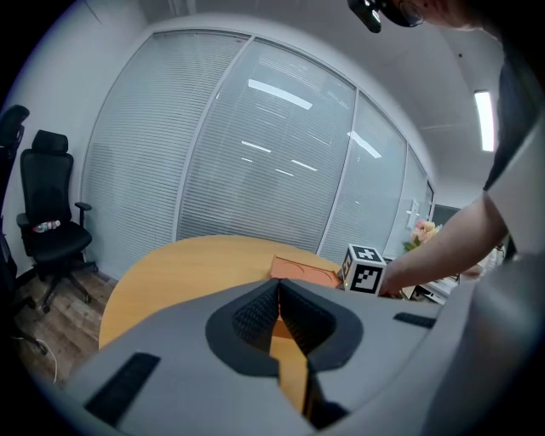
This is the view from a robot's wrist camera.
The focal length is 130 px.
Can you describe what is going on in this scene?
A wide-angle camera looks past dark gripper fingers at a round wooden table in an office. A person on the right is reaching toward a cube covered in black and white markers. Behind the table are glass partitions with blinds, and black office chairs stand on the left.
Need to know the nearer one: point (324, 257) or point (186, 264). Tell me briefly.
Point (186, 264) is nearer.
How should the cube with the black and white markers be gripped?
By two opposite sides, keeping the markers clean.
What's the distance from my viewpoint to point (211, 208)? I need it in centimeters. Tell me briefly.
78.1 cm, roughly.
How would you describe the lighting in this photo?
The room is evenly lit by white ceiling lights, with reflections of them showing on the glass.
What's nearer the camera in this picture, the box at pixel (299, 271) or point (159, 204)? Tell me briefly.
That would be the box at pixel (299, 271).
Range to point (348, 152)? I need it in centimeters. Tell me briefly.
Somewhere near 91.5 cm.
